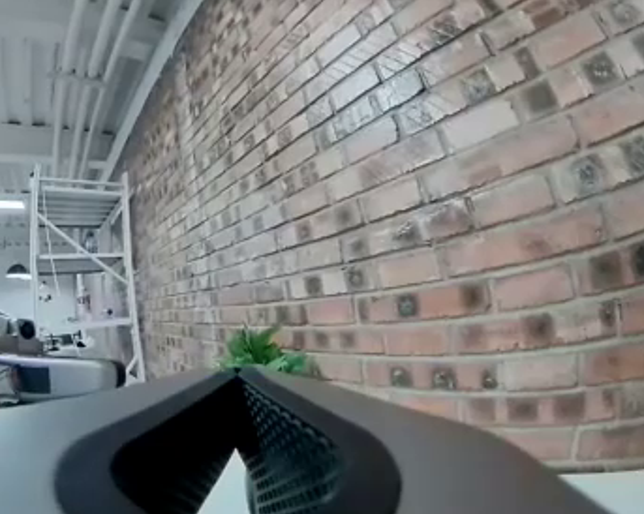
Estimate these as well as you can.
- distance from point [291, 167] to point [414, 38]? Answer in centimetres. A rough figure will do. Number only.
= 37
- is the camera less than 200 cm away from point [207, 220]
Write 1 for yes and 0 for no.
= 1
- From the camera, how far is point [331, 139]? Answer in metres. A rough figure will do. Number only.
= 0.58
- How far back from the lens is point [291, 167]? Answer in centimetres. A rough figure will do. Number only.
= 66
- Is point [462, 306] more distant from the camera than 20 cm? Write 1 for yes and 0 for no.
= 1
